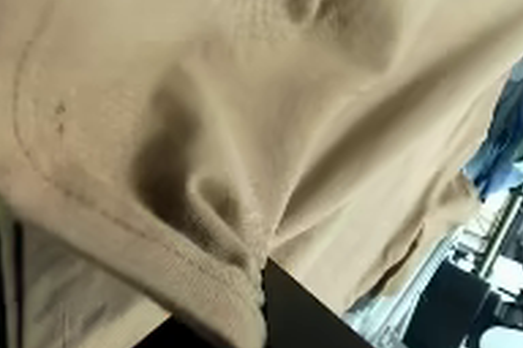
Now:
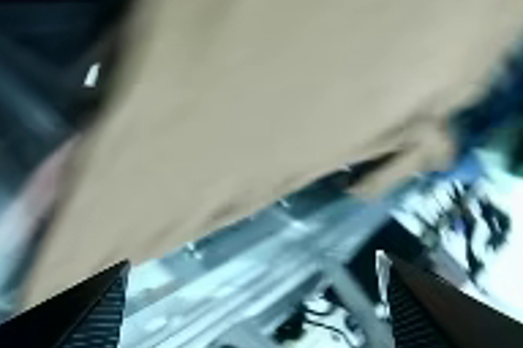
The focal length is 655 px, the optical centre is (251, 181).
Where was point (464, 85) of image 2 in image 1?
[456, 153]
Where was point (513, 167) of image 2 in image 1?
out of view
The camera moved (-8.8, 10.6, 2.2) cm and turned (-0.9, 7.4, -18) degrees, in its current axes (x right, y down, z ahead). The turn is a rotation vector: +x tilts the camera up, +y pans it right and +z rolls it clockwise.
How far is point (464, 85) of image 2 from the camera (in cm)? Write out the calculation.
In image 1: (456, 153)
Lens distortion: small
Without the rotation = (456, 153) rotated by (0.9, -7.4, 18) degrees = (368, 194)
Parallax in y = 194 - 85 = 109 px
Pixels from centre = 194 - 181 = 13 px
Depth = (focal length · move down - pixels from centre · move ahead) / parallax = (655 · 10.6 - 13 · 2.2) / 109 = (6943 - 28.6) / 109 = 6914.4 / 109 = 63.4 cm
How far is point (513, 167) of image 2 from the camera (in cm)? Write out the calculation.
In image 1: out of view, so can't triangulate
Depth by eye ≈ 95.8 cm
